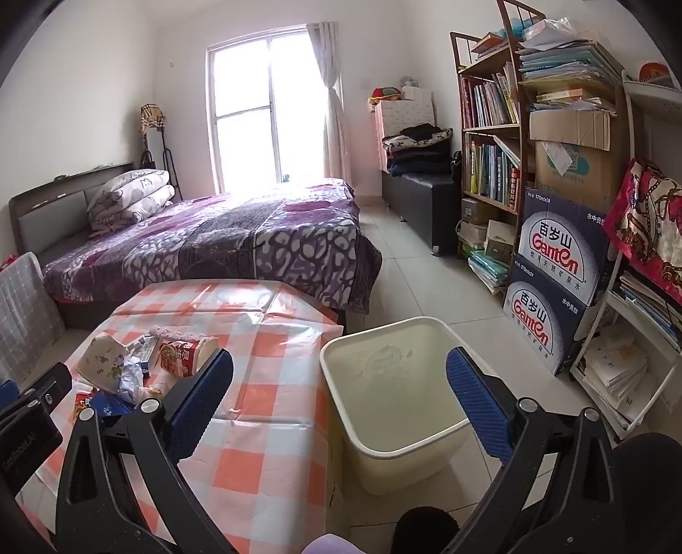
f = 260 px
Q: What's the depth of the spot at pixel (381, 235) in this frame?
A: Maybe 174.3 centimetres.
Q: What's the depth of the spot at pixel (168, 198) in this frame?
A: Maybe 178.8 centimetres.
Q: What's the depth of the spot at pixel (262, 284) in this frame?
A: Maybe 63.1 centimetres.
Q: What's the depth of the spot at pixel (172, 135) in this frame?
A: Maybe 219.4 centimetres.
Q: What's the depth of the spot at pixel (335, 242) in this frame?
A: Maybe 68.4 centimetres.
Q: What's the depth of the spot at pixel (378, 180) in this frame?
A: Maybe 256.0 centimetres.
